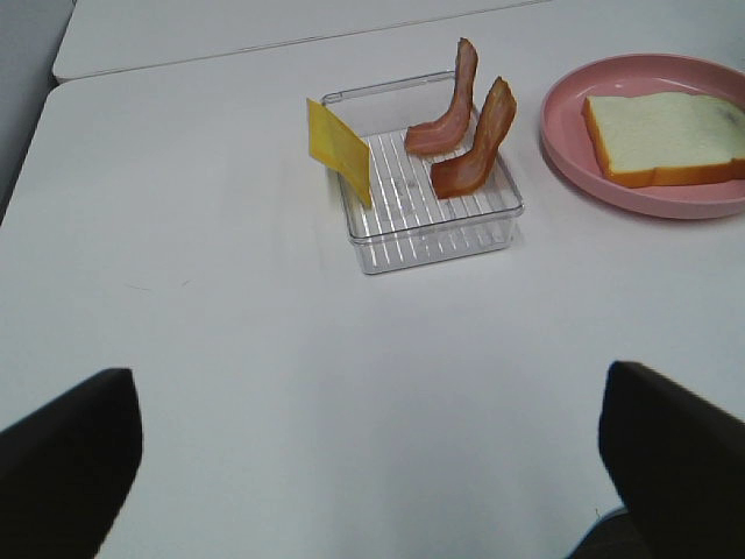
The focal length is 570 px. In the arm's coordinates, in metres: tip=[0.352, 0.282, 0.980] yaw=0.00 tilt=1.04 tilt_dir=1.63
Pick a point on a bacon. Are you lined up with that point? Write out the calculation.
Bacon: pixel (461, 128)
Going straight down, the gripper lands: below the image
Offset right in the image ≈ 0.068 m
Offset up in the image ≈ 0.369 m
Image right, in the arm's axes = (cos(yaw), sin(yaw)) = (cos(0.00), sin(0.00)) = (1.000, 0.000)
Image up, in the arm's axes = (-sin(yaw), cos(yaw)) = (0.000, 1.000)
Move = offset right × image right + offset up × image up = 0.068 × (1.000, 0.000) + 0.369 × (0.000, 1.000) = (0.068, 0.369) m
Target = tip + move = (0.352, 0.282) + (0.068, 0.369) = (0.420, 0.651) m
Distance to move = √(0.068² + 0.369²) = 0.375 m
Lined up (within 0.02 m)? 0.375 ≥ 0.02, so no
